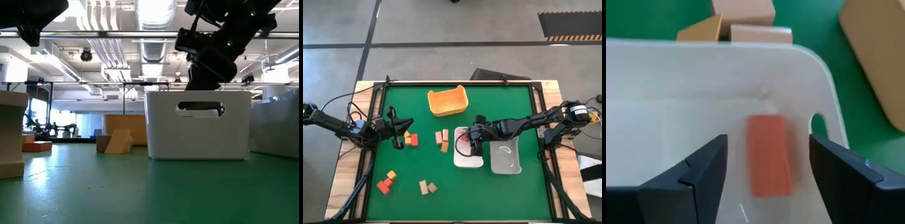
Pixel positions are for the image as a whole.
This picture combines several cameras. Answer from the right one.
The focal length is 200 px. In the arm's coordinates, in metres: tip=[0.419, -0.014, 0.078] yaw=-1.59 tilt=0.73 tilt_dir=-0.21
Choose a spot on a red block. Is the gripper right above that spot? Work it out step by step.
Red block: pixel (768, 155)
Spot straight below the gripper: (757, 156)
Gap right in the image ≈ 0.009 m
Gap up in the image ≈ 0.000 m
Image right, in the arm's axes = (cos(yaw), sin(yaw)) = (cos(-1.59), sin(-1.59)) = (-0.019, -1.000)
Image up, in the arm's axes = (-sin(yaw), cos(yaw)) = (1.000, -0.019)
Move = gap right × image right + gap up × image up = 0.009 × (-0.019, -1.000) + 0.000 × (1.000, -0.019) = (0.000, -0.009) m
New position = tip + move = (0.419, -0.014) + (0.000, -0.009) = (0.419, -0.023) m
Length of the move = √(0.000² + (-0.009)²) = 0.009 m
Lined up (within 0.02 m)? 0.009 < 0.02, so yes
